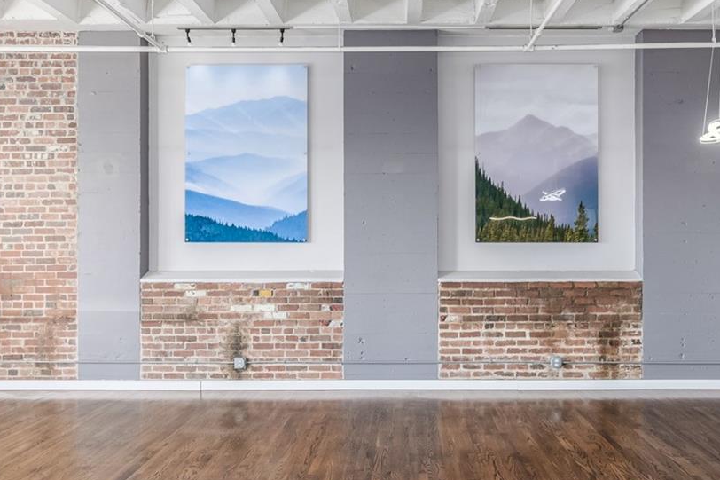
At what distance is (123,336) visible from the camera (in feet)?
19.0

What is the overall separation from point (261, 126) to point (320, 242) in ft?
4.19

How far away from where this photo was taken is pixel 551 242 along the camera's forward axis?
5620 mm

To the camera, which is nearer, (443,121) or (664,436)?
(664,436)

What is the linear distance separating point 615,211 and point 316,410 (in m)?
3.41

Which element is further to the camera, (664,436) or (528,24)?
(528,24)

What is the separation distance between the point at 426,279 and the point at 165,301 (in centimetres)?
250

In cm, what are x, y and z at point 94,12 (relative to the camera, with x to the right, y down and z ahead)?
(-241, -208, 559)

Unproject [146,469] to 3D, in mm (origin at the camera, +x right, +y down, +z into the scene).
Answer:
(-1285, 1401, 3691)

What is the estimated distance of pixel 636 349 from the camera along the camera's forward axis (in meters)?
5.39

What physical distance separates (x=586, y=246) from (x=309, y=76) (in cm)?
320

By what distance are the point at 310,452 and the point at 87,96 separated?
407cm

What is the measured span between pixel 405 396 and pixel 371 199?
73.0 inches

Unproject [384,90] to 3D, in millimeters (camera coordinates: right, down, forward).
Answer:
(251, -1429, 5594)

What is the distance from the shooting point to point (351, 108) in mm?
5618

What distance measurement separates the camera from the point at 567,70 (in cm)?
562

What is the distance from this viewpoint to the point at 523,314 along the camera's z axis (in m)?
5.48

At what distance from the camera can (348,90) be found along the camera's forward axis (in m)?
5.61

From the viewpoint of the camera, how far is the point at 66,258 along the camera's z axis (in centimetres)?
585

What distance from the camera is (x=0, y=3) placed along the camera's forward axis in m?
5.43
